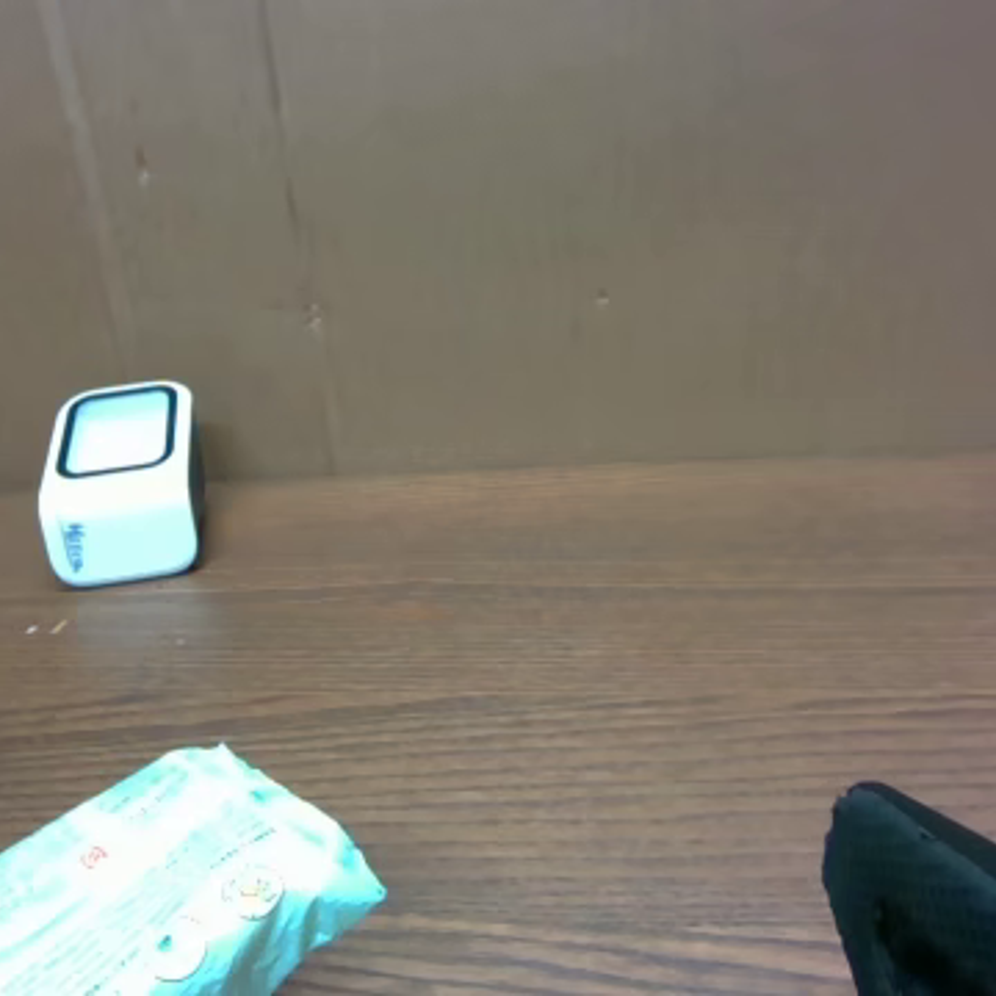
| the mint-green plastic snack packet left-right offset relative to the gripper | 4.7 cm left |
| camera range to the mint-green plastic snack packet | 18.9 cm |
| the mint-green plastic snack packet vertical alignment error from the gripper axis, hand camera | 8.3 cm down |
